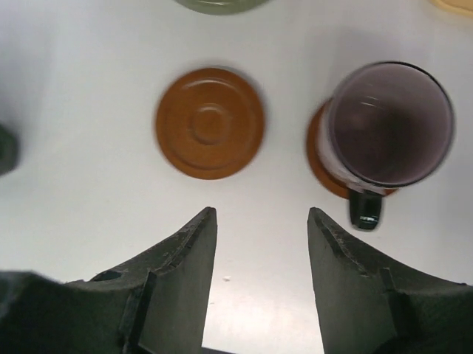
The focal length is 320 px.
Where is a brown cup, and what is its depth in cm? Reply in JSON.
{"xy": [388, 119], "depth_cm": 28.9}
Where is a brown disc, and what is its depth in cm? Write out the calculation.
Location: (209, 128)
Edge pixels: (192, 72), (227, 176)
Size in the image = sqrt((227 - 192)**2 + (176 - 72)**2) = 110 px
Actual size ~ 10.8 cm
Depth = focal length * actual size / size in the image = 320 * 10.8 / 110 = 31.4 cm
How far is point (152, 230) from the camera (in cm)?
31.6
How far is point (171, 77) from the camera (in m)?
0.323
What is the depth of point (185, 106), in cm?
31.3
